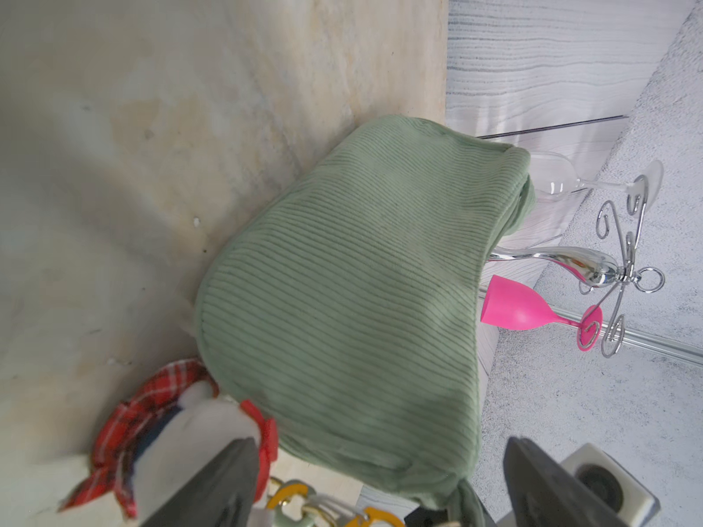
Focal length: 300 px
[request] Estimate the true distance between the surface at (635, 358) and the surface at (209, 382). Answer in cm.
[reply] The distance is about 95.9 cm.
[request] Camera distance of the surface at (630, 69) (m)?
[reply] About 0.352 m.
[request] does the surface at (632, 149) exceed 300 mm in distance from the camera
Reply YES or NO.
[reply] YES
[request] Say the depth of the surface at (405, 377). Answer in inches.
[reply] Looks like 4.7 in.
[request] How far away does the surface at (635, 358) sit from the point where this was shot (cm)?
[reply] It's 67.7 cm away.
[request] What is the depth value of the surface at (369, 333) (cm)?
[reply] Looks like 12.9 cm.
